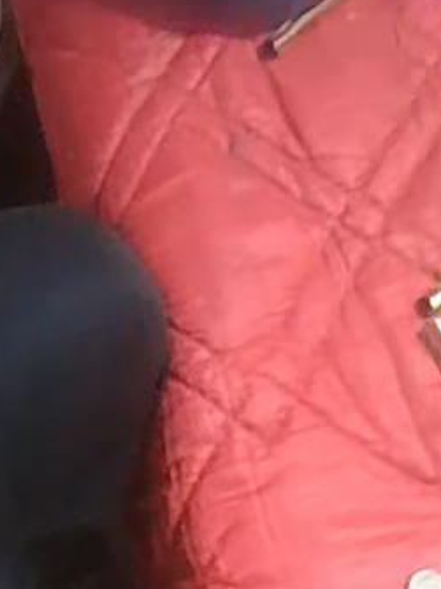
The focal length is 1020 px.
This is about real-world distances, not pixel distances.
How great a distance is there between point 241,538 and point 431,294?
5.30 inches

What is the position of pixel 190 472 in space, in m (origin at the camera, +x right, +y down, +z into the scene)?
(-0.011, 0.066, 0.385)

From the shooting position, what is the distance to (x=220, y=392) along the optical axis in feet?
1.311

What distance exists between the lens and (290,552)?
0.372m

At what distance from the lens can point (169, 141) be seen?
1.456 ft

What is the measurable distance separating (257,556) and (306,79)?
0.221 meters

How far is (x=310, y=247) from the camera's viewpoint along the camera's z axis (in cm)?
44.2

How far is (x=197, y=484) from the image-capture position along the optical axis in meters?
0.383

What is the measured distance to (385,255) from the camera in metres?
0.448

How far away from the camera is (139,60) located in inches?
18.48

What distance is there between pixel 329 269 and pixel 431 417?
75mm

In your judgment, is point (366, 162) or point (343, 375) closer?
point (343, 375)

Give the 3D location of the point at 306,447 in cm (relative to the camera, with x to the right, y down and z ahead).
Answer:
(3.2, 5.8, 39.3)

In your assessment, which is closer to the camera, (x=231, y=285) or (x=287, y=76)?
(x=231, y=285)

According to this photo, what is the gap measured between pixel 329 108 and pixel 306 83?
17 millimetres

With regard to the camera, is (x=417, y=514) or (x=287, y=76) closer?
(x=417, y=514)

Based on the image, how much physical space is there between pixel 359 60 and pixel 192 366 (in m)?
0.179

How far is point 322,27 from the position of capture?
494 mm

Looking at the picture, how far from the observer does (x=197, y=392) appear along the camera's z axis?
398 millimetres

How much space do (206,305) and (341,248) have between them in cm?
7.1

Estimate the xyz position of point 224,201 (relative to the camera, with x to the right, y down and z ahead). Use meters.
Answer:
(0.001, -0.040, 0.442)
